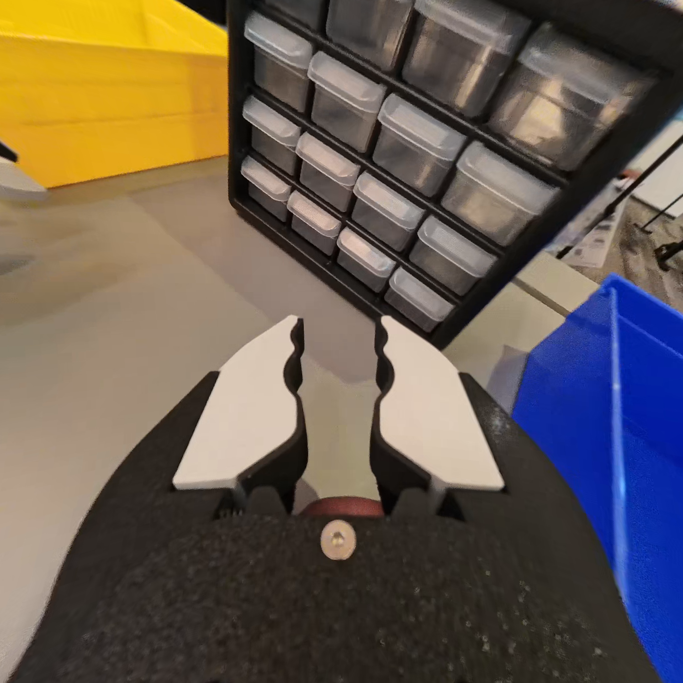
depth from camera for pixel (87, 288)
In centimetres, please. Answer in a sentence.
Looking through the camera, pixel (87, 288) is about 20.7 cm away.
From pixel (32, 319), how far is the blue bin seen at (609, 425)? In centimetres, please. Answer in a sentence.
The estimated distance from the blue bin seen at (609, 425) to pixel (32, 319) is 33.0 cm.
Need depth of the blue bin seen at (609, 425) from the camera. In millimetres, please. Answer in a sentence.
Relative to the camera, the blue bin seen at (609, 425) sits at a depth of 134 mm.
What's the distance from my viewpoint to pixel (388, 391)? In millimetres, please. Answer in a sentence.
The range from the camera to pixel (388, 391) is 86 mm.
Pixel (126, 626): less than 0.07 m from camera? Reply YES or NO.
YES.
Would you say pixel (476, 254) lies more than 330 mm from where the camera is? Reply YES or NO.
NO.
